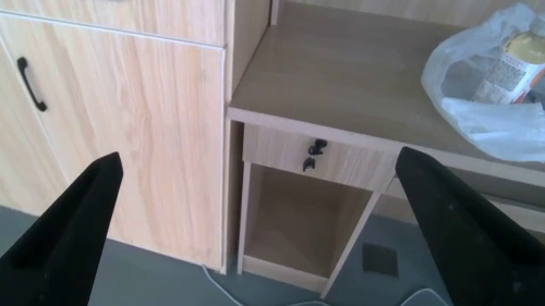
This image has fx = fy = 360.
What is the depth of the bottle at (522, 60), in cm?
54.0
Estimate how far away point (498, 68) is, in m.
0.565
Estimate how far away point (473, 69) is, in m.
0.718
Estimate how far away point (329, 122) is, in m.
0.617
